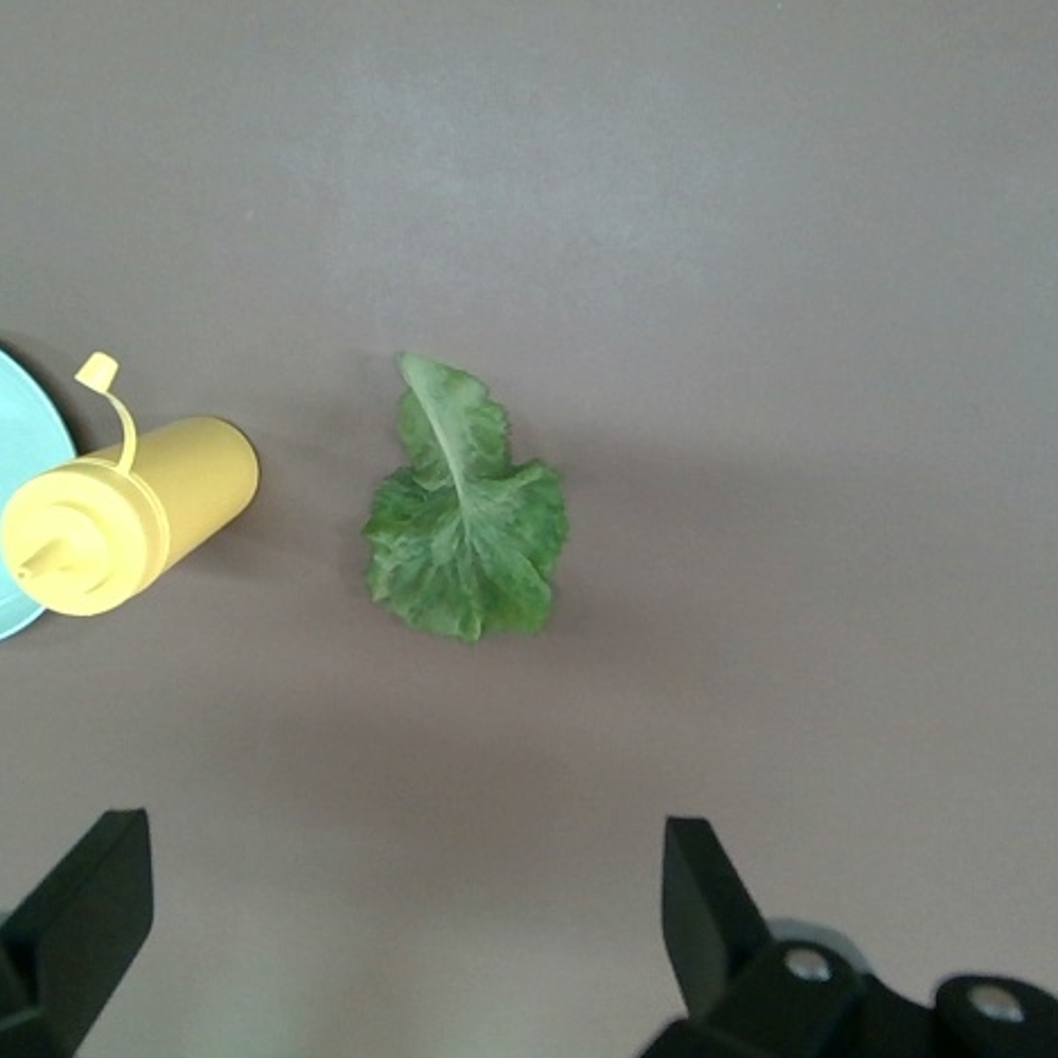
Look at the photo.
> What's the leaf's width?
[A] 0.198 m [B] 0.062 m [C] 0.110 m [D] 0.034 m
[C] 0.110 m
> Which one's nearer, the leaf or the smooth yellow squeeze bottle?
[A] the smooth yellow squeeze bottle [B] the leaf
[A] the smooth yellow squeeze bottle
